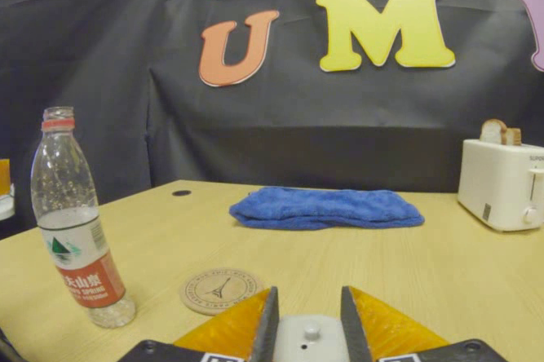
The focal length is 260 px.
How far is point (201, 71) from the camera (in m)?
0.826
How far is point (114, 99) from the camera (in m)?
0.753
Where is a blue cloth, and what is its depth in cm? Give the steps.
Position in the image: (326, 208)
Opposite edges: (231, 207), (420, 212)
Size in pixels = √((420 − 231)² + (212 − 207)²) = 189 px
Physical size ≈ 36.5 cm
Distance from the camera = focal length × physical size / size in pixels = 260 × 36.5 / 189 = 50.2 cm
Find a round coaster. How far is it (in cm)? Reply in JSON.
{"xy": [220, 289], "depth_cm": 25.3}
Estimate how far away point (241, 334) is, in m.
0.087
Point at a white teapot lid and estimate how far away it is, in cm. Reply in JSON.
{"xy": [311, 350], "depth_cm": 9.0}
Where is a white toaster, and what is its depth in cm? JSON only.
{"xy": [506, 183], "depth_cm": 35.2}
